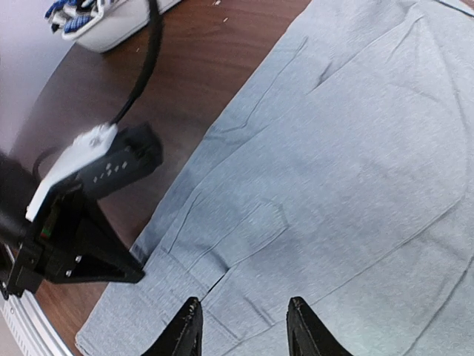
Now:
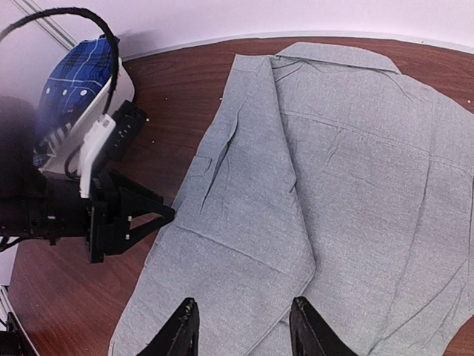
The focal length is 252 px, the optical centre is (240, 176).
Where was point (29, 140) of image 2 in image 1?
moved
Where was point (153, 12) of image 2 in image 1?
out of view
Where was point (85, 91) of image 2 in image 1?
out of view
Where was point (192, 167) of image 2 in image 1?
[281, 43]
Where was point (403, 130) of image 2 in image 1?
out of view
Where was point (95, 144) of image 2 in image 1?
moved
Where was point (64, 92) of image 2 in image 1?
out of view
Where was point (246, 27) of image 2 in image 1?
out of view
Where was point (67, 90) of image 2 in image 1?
out of view
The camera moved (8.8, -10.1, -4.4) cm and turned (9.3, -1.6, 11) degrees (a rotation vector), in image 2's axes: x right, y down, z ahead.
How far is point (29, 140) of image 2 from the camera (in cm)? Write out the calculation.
In image 1: it moved, so can't triangulate
Depth ≈ 13.5 cm
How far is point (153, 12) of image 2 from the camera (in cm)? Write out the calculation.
In image 1: out of view, so can't triangulate
Depth ≈ 41.6 cm
